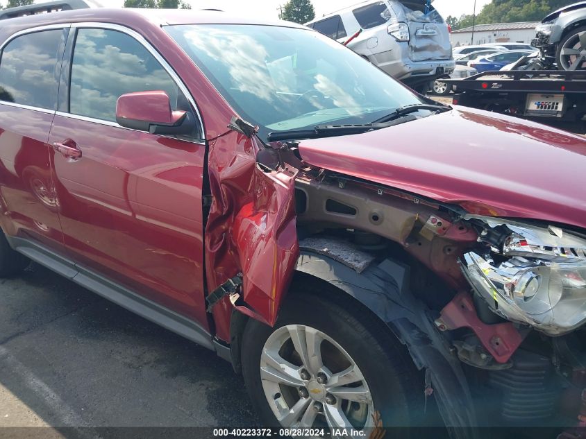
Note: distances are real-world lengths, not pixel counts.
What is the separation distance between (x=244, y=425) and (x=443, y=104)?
2.30m

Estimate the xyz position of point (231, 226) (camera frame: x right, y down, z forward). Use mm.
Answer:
(-261, 30, 2056)

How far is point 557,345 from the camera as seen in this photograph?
1629 mm

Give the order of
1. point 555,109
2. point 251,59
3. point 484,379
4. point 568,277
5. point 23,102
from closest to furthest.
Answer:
point 568,277
point 484,379
point 251,59
point 23,102
point 555,109

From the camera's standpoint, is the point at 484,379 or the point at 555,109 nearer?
the point at 484,379

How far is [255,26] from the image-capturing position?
2.92 meters

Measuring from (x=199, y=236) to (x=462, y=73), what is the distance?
12.7m

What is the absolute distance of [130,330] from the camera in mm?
3220

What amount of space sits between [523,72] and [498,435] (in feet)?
17.8

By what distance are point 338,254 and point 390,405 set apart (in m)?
0.59

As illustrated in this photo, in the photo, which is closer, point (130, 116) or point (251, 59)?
point (130, 116)

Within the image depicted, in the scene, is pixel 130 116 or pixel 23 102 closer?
pixel 130 116

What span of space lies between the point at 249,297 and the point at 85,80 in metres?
1.76

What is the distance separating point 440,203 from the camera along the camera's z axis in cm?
173

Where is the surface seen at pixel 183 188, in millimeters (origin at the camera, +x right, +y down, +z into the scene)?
(-489, -136, 2166)

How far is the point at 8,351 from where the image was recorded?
3028 millimetres

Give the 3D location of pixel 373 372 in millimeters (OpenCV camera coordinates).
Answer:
(293, 553, 1756)

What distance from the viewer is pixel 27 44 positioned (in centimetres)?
323

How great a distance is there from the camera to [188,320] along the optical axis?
244cm

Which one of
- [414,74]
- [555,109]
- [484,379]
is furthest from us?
[414,74]

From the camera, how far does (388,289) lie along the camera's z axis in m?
1.80

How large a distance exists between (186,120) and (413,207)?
3.54ft

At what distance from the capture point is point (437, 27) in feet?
32.5
